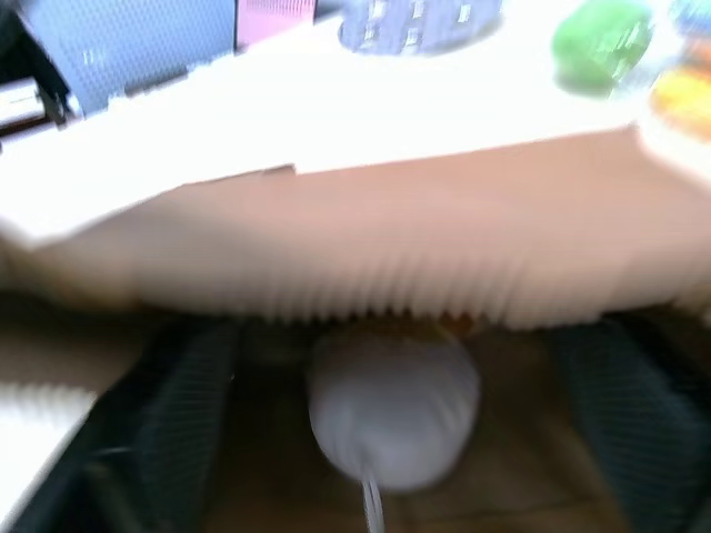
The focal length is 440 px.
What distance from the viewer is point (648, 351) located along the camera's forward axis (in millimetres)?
63

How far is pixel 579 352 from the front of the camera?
74 millimetres

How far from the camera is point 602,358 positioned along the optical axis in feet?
0.231

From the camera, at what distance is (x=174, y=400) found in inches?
2.34

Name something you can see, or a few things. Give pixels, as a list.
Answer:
- white plush toy (391, 405)

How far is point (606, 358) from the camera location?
0.070 meters

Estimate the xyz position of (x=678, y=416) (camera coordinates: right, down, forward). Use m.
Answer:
(0.046, 0.021, 0.059)

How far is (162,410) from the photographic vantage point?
57 millimetres

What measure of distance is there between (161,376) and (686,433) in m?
0.071

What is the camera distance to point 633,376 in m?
0.065

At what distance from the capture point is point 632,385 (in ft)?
0.213

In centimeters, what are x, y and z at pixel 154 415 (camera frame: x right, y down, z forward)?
(-2.4, 2.0, 5.6)
